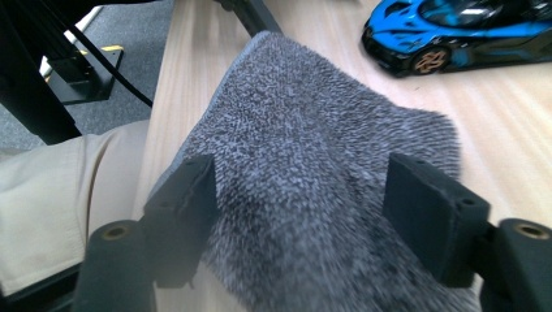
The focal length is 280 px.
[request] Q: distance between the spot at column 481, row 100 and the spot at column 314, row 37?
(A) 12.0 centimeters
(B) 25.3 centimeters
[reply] A
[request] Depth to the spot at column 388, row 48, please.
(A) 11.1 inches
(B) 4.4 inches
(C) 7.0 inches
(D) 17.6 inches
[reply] C
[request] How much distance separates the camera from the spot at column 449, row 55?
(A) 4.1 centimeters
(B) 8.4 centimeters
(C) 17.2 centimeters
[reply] C
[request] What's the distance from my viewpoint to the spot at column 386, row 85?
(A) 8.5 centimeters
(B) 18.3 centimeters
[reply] B
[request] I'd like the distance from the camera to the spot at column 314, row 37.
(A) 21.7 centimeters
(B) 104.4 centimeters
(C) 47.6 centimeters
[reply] A
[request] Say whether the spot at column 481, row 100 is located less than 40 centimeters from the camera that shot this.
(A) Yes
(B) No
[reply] A
